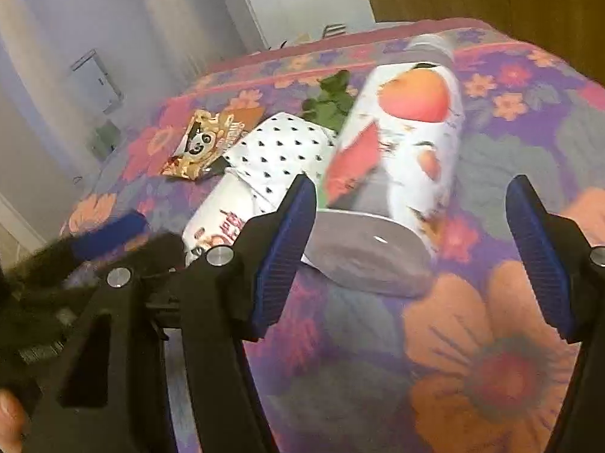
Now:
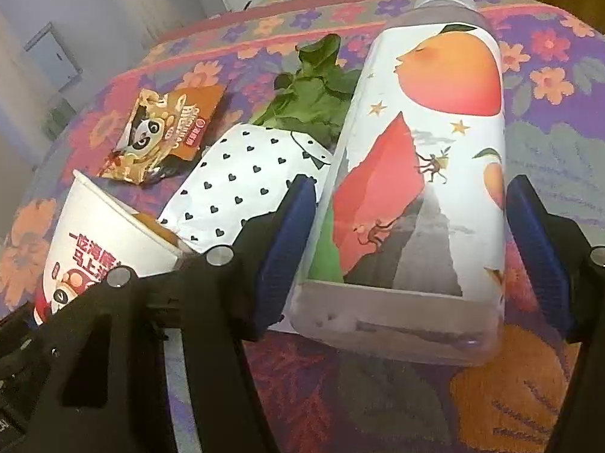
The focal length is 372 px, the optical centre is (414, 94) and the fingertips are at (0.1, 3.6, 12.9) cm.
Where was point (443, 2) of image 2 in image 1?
[424, 45]
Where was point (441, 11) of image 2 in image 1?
[421, 52]
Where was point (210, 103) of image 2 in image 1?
[252, 120]
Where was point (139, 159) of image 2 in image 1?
[194, 161]
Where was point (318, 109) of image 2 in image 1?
[331, 124]
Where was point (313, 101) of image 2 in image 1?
[328, 118]
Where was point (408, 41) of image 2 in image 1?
[389, 75]
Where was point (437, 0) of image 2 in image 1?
[420, 44]
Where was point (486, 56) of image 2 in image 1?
[442, 86]
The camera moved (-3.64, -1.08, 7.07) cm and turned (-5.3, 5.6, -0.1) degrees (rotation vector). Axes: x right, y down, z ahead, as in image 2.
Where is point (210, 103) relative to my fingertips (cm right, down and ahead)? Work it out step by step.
Same point in image 1: (252, 120)
Lens distortion: too large to triangulate
Depth ≈ 22.1 cm
Right of the camera ≈ -13.6 cm
Down from the camera ≈ 0.6 cm
From the fingertips = (right, down, depth) − fingertips = (-13.6, 0.6, 22.1) − (0.1, 3.6, 12.9) = (-13.7, -3.0, 9.2) cm
Between the fingers? no
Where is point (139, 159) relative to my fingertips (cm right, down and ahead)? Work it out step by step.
Same point in image 1: (194, 161)
Lens distortion: large, but it mostly cancels out here
Corrected for the turn = (194, 161) rotated by (5.3, -5.6, 0.1) degrees = (145, 129)
Shift in y = 129 − 159 = -30 px
Pixels from centre = 129 − 94 = 35 px
Depth = (focal length × move down − pixels from centre × move ahead) / shift = (372 × (-1.08) − 35 × 7.07) / (-30) = (-401.76 − 247.45) / (-30) = -649.21 / (-30) = 21.6 cm
Right of the camera ≈ -20.3 cm
Down from the camera ≈ 4.8 cm
From the fingertips = (right, down, depth) − fingertips = (-20.3, 4.8, 21.6) − (0.1, 3.6, 12.9) = (-20.4, 1.2, 8.7) cm
Between the fingers? no
